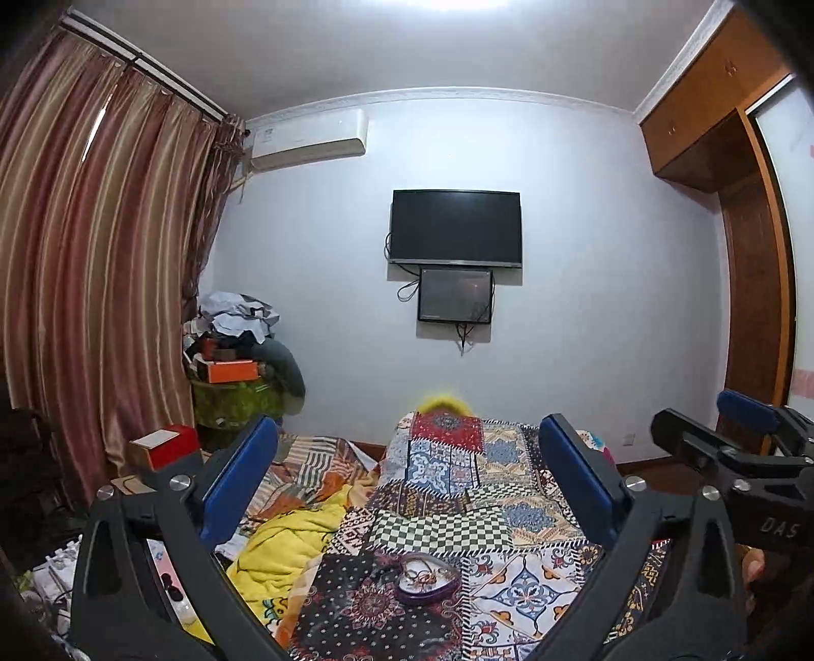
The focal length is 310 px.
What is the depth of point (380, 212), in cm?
176.5
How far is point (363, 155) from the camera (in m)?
1.78
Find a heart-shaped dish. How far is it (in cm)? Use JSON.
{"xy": [426, 584], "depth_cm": 34.9}
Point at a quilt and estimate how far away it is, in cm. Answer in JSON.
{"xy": [448, 488], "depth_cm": 76.6}
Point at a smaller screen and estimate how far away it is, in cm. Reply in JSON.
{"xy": [455, 295], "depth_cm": 163.9}
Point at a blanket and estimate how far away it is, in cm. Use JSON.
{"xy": [285, 544], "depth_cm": 46.8}
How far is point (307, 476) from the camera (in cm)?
100.6
